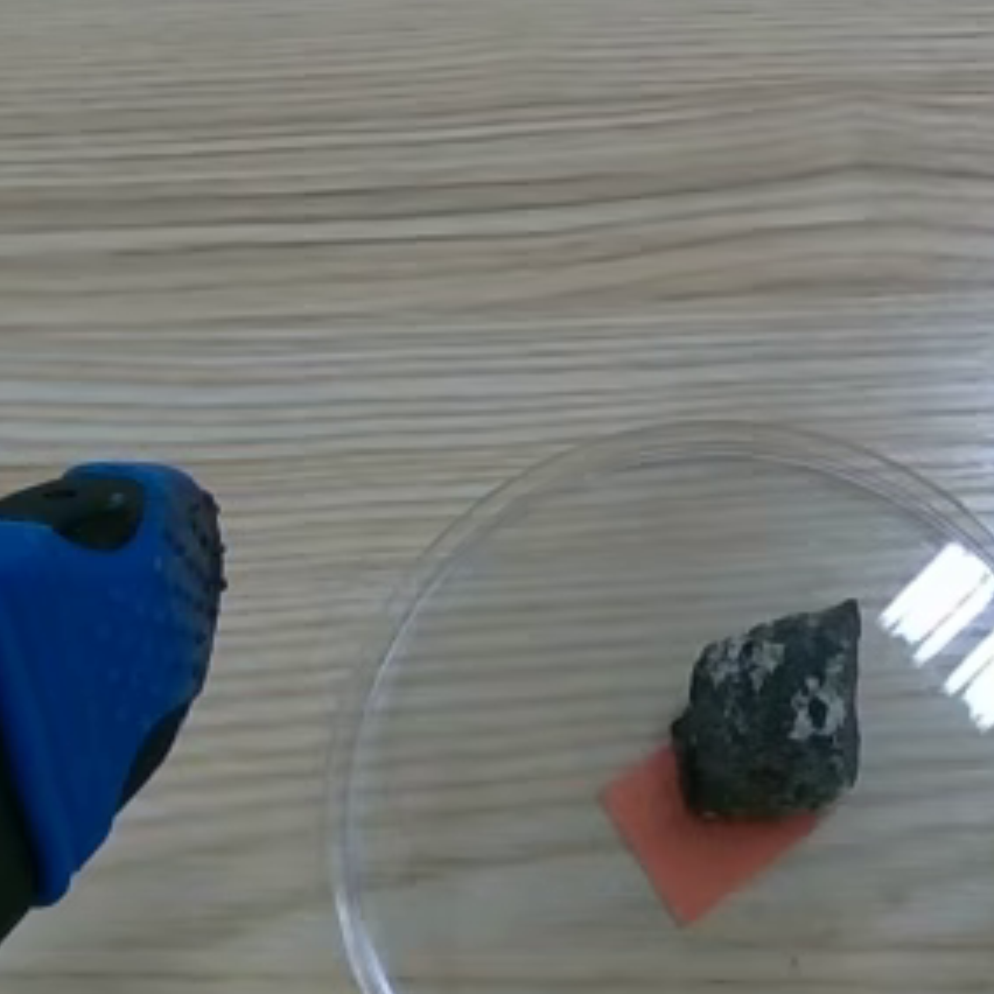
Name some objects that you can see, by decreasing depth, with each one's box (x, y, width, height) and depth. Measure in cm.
1. red paper square: [602, 746, 217, 182]; 16.5 cm
2. black rock: [672, 598, 189, 224]; 14.7 cm

